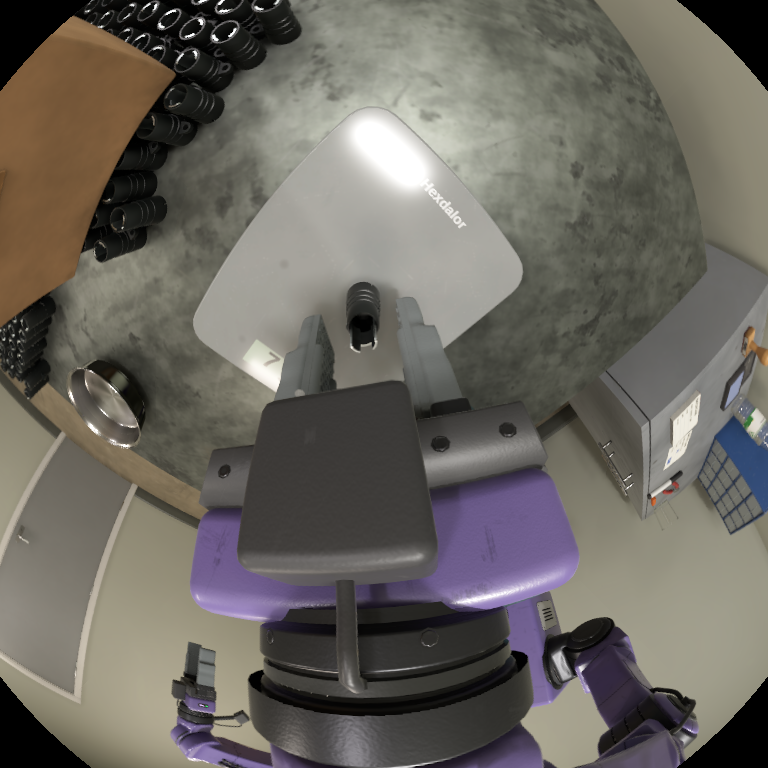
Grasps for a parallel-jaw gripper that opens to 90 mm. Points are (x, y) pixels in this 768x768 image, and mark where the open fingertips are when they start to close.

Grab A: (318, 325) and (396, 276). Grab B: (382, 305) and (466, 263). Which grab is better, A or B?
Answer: A

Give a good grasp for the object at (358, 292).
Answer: [[329, 312], [397, 311]]

